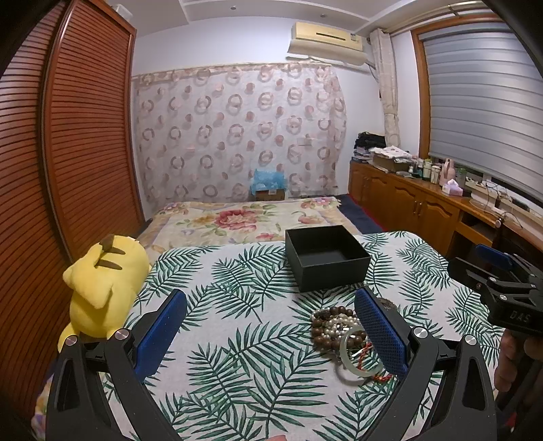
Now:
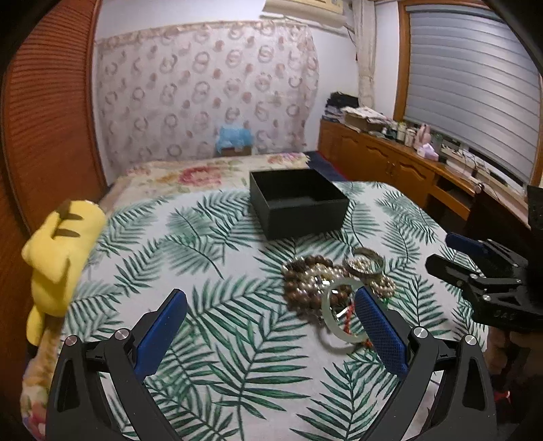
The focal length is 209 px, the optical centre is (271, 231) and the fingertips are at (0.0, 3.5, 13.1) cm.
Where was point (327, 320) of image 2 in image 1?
[343, 358]
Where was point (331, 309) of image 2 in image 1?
[348, 350]
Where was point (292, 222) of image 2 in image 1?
[321, 277]
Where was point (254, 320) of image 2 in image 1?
[286, 357]
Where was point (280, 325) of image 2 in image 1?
[306, 361]
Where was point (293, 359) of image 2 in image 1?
[314, 387]
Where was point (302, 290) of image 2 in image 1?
[326, 335]
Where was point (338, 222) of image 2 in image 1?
[361, 275]
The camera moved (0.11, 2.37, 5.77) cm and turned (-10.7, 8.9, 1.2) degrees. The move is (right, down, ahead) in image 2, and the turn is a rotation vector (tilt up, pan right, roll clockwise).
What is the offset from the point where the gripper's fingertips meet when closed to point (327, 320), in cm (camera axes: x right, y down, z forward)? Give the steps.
Same point in image 1: (343, 358)
Lens distortion: too large to triangulate
Depth ≈ 17.6 cm
Right of the camera ≈ 5.2 cm
Down from the camera ≈ 8.2 cm
Offset = (right, down, depth) - fingertips = (5.2, 8.2, 17.6) - (0.0, 3.5, 13.1) = (5.2, 4.7, 4.5) cm
Would the fingertips close on that exact spot? no
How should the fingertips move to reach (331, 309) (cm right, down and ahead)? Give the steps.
Same point in image 1: (348, 350)
Lens distortion: too large to triangulate
Depth ≈ 19.9 cm
Right of the camera ≈ 6.2 cm
Down from the camera ≈ 8.1 cm
Offset = (right, down, depth) - fingertips = (6.2, 8.1, 19.9) - (0.0, 3.5, 13.1) = (6.2, 4.6, 6.8) cm
Would the fingertips close on that exact spot? no
